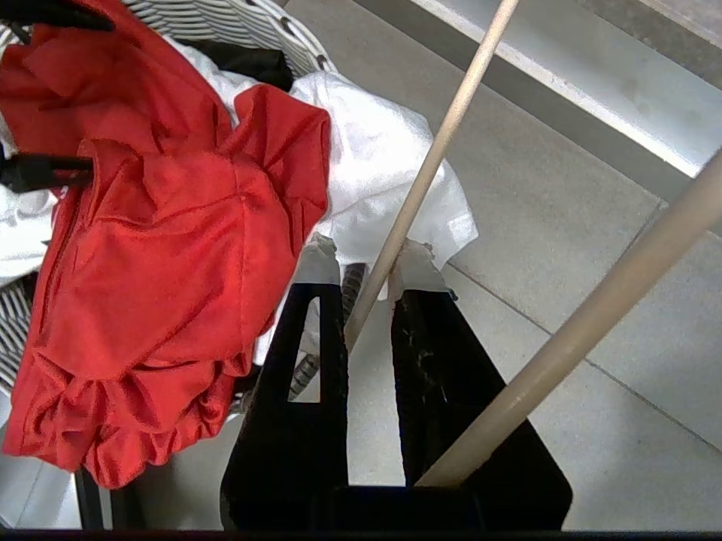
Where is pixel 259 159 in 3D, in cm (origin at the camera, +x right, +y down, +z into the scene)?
(-6.2, -6.7, 29.5)

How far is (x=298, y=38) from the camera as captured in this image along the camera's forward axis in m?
0.346

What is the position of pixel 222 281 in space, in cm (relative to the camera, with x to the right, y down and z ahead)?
(-7.8, 0.6, 27.0)

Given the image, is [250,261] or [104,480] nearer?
[250,261]

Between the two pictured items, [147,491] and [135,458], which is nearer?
[135,458]

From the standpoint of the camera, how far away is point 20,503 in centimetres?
42.0

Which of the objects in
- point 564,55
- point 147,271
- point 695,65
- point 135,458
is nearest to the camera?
point 147,271

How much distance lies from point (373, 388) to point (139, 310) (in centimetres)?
42.7

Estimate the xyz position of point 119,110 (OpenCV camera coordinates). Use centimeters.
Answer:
(-16.1, -10.7, 31.4)

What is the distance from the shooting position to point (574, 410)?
0.663m

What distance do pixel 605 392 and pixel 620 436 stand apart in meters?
0.057

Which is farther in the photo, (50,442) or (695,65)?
(695,65)

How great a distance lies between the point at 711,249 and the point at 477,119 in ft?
1.126

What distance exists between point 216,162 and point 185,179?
20 mm

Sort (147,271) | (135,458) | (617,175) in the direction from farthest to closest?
(617,175)
(135,458)
(147,271)

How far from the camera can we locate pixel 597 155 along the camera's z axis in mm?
662

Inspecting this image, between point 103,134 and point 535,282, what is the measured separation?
1.816ft

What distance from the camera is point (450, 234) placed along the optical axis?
1.161 feet

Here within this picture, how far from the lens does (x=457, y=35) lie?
2.024 ft

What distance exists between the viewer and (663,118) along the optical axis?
21.94 inches

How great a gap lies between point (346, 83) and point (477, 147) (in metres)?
0.393

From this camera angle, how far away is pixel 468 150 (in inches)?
26.70

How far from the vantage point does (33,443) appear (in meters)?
0.312
